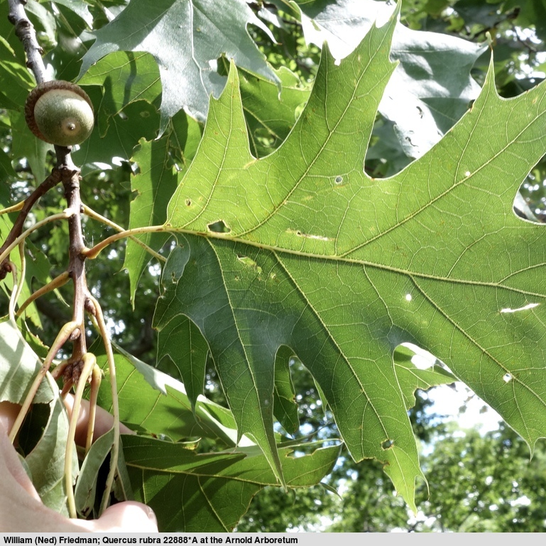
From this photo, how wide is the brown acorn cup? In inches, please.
Roughly 0.7 in.
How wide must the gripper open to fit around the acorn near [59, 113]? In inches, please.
Roughly 0.8 in.
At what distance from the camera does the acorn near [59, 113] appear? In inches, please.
Roughly 11.8 in.
